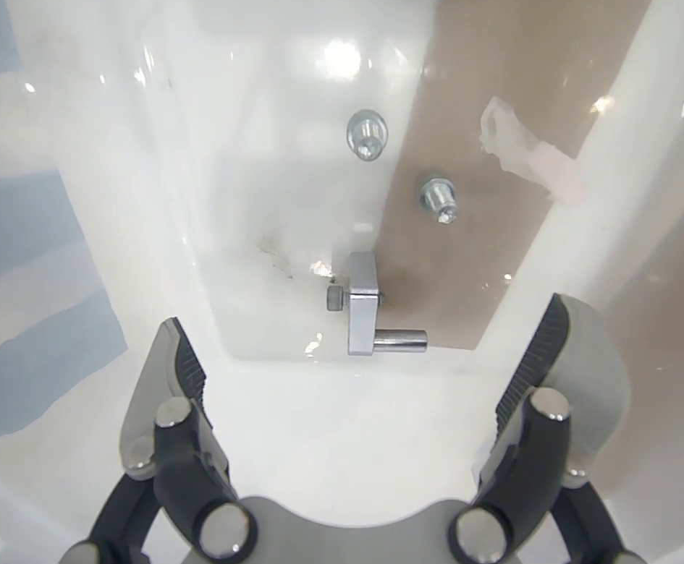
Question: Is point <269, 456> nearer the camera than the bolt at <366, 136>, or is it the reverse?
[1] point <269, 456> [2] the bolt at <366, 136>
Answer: 2

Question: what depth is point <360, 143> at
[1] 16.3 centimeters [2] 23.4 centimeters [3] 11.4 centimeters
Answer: 3

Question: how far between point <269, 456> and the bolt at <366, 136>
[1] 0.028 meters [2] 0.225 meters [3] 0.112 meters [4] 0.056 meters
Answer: 2

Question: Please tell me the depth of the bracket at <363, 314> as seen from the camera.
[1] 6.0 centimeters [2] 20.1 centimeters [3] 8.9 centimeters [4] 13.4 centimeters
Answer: 4

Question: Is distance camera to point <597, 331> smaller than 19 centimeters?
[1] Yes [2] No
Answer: 1

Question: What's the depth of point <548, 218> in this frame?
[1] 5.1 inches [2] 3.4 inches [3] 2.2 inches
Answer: 1

